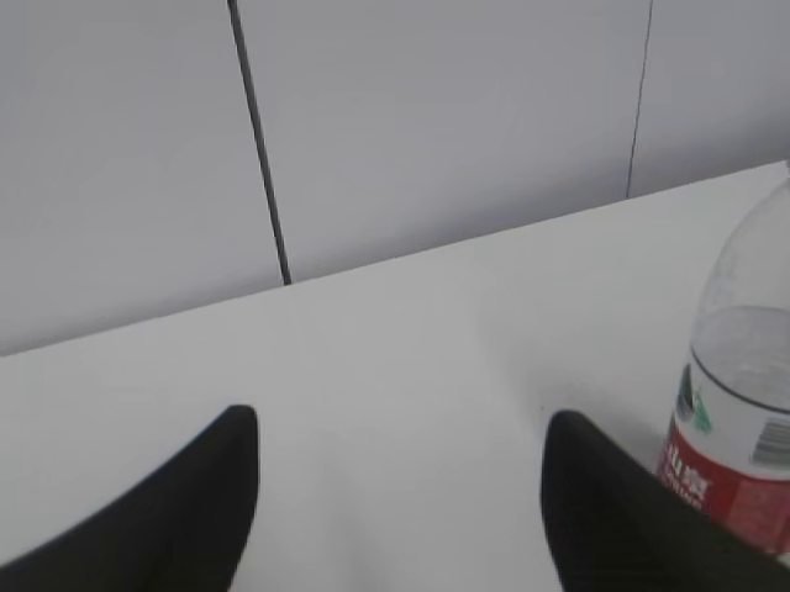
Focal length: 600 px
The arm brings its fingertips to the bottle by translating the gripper 4.9 in right, 3.0 in down and 3.9 in forward.
